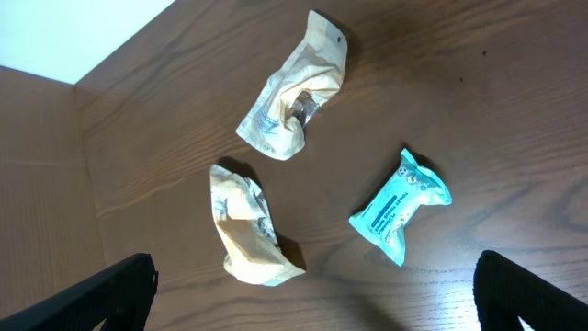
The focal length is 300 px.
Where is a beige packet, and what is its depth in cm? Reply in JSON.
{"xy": [258, 265], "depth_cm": 42.6}
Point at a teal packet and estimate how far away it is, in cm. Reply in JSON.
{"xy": [415, 188], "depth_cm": 34.4}
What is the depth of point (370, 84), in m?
0.418
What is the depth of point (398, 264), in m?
0.360
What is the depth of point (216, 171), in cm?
48.2
